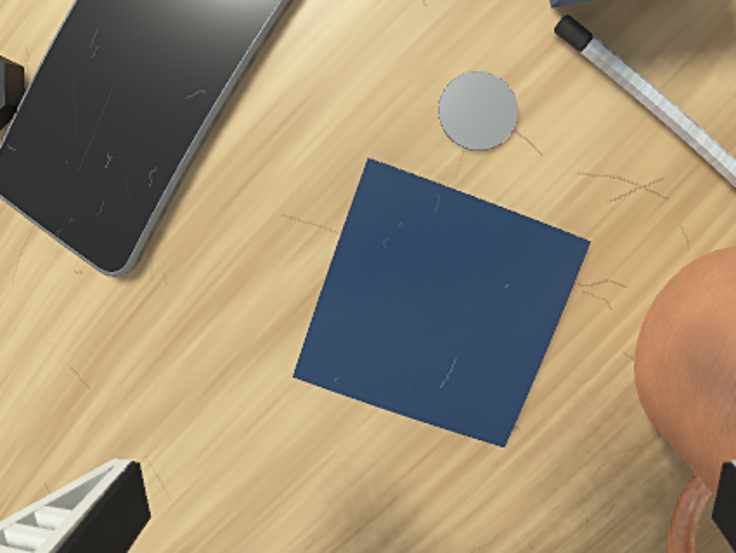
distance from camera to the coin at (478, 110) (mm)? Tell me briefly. Approximately 198 millimeters.
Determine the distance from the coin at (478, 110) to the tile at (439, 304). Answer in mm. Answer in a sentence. I get 64 millimeters.
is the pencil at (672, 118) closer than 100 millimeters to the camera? No.
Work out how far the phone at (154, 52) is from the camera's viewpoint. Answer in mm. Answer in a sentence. It's roughly 194 millimeters from the lens.
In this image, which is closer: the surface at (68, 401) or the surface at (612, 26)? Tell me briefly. The surface at (612, 26).
